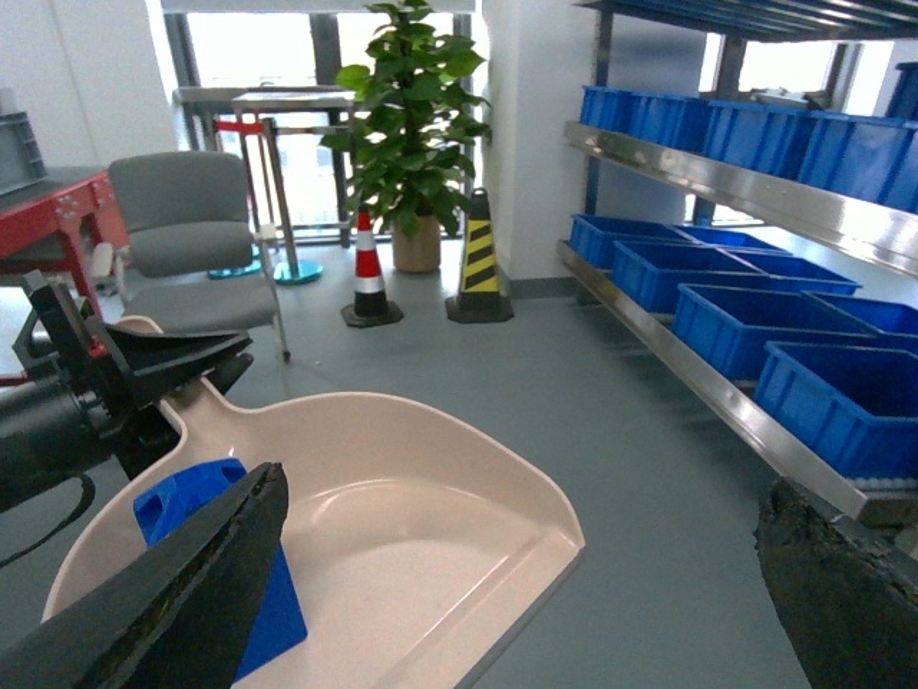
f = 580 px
Q: The tray @ (432, 495) sideways from the fingers: how far?
A: Left 3.2 cm
Q: What is the remaining forward travel for the fingers to reach the tray @ (432, 495)?
A: 16.4 cm
